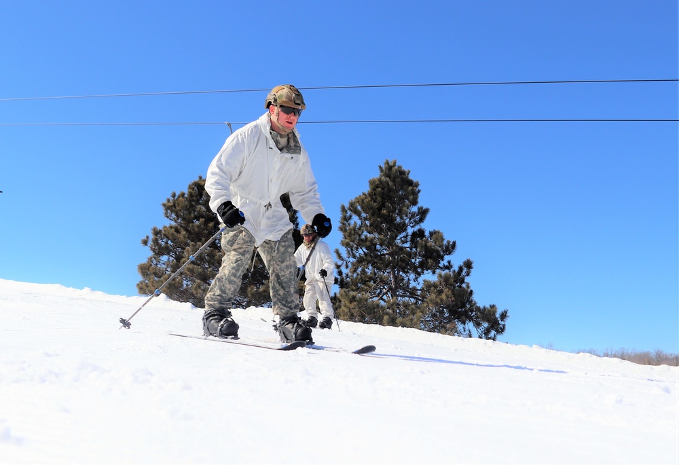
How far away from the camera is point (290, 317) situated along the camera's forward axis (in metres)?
4.75

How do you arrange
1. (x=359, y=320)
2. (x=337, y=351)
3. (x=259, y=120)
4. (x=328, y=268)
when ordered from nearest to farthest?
(x=337, y=351)
(x=259, y=120)
(x=328, y=268)
(x=359, y=320)

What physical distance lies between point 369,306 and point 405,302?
1.27 meters

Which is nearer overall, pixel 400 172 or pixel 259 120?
pixel 259 120

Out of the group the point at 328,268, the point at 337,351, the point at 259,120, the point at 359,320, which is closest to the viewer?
the point at 337,351

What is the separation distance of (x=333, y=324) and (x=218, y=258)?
976 centimetres

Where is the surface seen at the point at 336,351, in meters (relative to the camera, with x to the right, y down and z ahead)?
(-0.02, 0.82, 4.03)

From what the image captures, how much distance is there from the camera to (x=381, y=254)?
19.7 metres

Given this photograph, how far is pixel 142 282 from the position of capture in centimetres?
2211

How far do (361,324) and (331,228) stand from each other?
24.0 feet

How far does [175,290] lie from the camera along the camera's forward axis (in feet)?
69.2

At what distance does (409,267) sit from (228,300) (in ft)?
49.0

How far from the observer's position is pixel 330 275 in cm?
1046

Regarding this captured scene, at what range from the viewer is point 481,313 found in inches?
733

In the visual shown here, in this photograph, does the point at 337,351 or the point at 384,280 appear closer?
the point at 337,351

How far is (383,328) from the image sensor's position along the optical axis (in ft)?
37.3

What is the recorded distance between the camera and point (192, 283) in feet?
69.6

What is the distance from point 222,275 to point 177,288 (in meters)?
17.2

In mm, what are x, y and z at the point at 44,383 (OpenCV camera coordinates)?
(-1054, 541, 2094)

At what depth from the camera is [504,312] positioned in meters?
18.8

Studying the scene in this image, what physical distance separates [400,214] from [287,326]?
50.4 ft

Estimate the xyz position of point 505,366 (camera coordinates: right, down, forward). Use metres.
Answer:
(1.27, 1.03, 4.49)

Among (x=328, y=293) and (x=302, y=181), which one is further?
(x=328, y=293)
